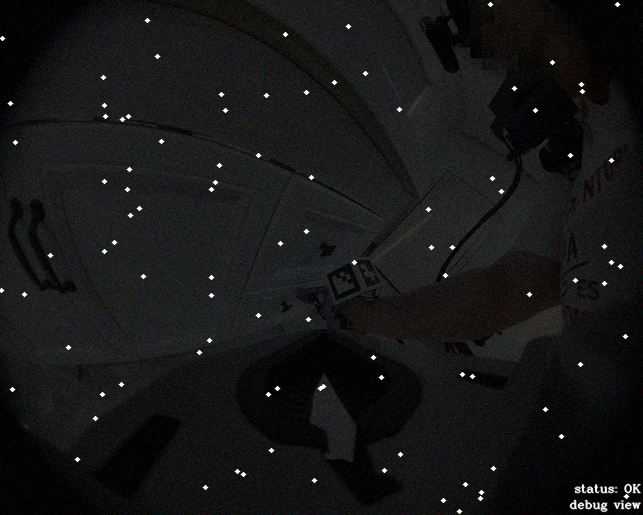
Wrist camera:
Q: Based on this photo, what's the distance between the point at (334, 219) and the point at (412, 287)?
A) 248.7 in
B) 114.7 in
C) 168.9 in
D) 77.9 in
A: D
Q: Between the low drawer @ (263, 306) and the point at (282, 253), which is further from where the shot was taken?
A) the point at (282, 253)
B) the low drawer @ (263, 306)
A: B
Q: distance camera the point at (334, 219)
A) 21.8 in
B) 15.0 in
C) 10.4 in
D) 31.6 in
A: C
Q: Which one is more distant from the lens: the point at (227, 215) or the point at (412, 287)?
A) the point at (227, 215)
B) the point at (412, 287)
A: B
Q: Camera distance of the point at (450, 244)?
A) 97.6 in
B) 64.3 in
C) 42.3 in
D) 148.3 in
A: B
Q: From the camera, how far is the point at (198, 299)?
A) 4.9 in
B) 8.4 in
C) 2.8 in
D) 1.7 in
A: B
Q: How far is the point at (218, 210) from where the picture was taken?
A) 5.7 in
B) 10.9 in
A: A
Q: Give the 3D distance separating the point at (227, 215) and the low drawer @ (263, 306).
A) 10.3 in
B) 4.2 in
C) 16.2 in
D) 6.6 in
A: A
